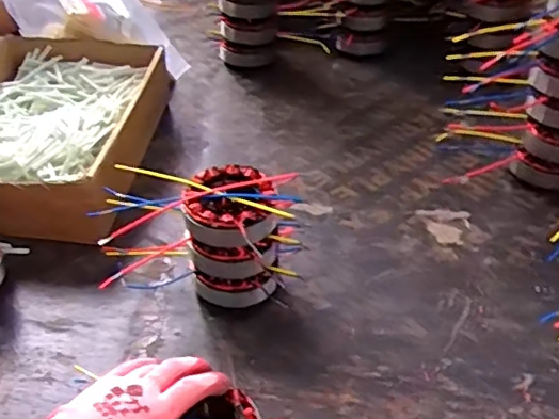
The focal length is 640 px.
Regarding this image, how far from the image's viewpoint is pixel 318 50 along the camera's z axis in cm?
99.3

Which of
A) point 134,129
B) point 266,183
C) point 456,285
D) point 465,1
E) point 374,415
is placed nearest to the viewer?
point 374,415

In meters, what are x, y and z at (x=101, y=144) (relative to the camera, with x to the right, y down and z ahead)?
(-0.195, -0.072, 0.690)

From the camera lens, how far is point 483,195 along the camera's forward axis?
29.90 inches

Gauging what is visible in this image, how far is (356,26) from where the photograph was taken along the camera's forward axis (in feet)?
3.242

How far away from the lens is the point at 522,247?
2.265ft

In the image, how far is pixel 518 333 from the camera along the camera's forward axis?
1.980 feet

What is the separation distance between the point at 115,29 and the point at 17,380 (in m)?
0.533

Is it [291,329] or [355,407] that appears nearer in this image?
[355,407]

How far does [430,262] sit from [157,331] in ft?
0.945

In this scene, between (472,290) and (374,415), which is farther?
(472,290)

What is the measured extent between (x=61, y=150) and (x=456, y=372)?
0.463 meters

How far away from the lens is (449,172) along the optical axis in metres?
0.786

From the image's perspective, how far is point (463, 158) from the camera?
2.641ft

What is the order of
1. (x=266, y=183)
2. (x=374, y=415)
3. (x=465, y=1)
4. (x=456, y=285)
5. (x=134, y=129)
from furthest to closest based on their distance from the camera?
(x=465, y=1) > (x=134, y=129) > (x=456, y=285) > (x=266, y=183) > (x=374, y=415)

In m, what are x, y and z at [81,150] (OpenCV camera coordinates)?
(-0.215, -0.064, 0.680)

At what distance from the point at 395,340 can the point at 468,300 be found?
9.2 cm

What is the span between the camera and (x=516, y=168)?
0.765 meters

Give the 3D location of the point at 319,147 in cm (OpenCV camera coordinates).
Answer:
(5.1, -8.0, 83.7)

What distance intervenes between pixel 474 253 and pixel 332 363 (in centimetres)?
21.0

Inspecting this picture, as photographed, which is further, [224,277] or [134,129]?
[134,129]

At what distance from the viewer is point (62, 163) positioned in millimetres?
680

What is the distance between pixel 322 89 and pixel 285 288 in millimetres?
437
